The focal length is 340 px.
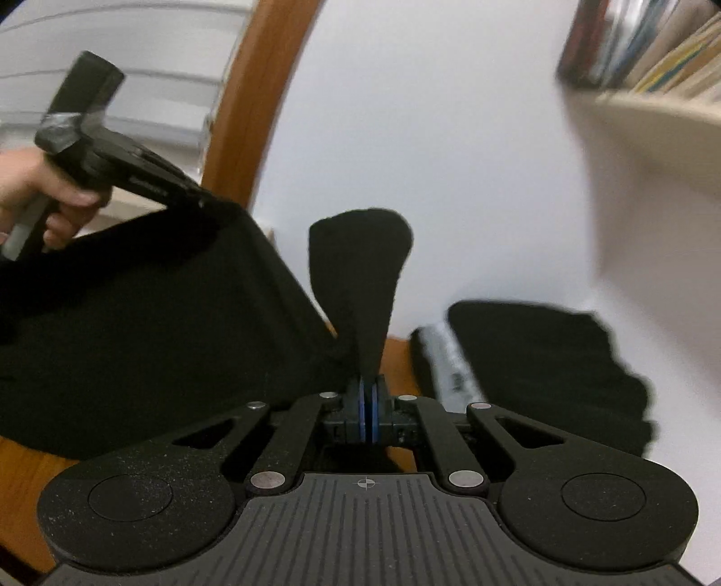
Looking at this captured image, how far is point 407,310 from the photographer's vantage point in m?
0.508

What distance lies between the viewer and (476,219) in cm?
45.6

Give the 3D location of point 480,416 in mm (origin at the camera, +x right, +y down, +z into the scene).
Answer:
(30, 28, 83)

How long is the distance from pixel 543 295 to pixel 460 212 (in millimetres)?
228

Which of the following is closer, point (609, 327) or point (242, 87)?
point (242, 87)

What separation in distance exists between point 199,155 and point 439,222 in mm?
366

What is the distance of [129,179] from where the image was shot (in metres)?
0.170

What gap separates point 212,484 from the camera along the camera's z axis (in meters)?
0.051

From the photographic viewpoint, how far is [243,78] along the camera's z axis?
303mm

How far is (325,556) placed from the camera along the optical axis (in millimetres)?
36

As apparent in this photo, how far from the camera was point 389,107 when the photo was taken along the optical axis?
1.217 feet

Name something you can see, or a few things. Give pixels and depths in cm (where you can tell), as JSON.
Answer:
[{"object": "white wall", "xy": [428, 157], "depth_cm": 40.8}, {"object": "wooden table", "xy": [27, 478]}, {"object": "black garment", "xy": [149, 325]}]

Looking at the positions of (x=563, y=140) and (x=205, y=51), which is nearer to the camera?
(x=205, y=51)

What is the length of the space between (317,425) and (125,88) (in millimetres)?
583

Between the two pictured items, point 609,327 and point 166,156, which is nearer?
point 166,156

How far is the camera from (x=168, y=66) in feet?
1.074

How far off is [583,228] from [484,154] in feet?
0.780

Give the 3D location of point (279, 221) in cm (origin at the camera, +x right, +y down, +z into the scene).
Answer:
(-11.9, -11.9, 41.7)
